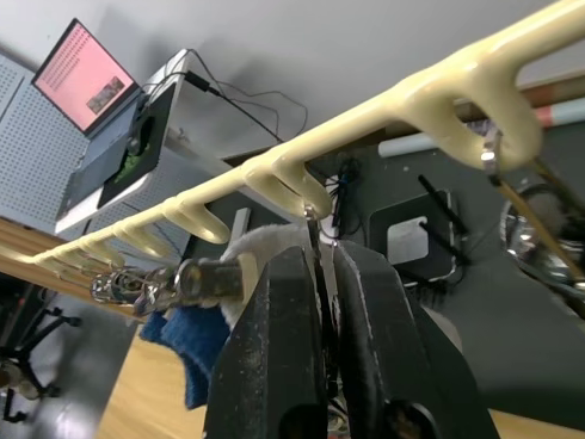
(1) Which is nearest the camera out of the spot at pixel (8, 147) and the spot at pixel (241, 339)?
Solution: The spot at pixel (241, 339) is closer to the camera.
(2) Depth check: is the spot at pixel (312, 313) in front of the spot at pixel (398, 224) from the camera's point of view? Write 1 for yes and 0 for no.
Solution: 1
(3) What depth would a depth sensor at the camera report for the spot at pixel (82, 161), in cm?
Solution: Estimated at 136.4 centimeters.
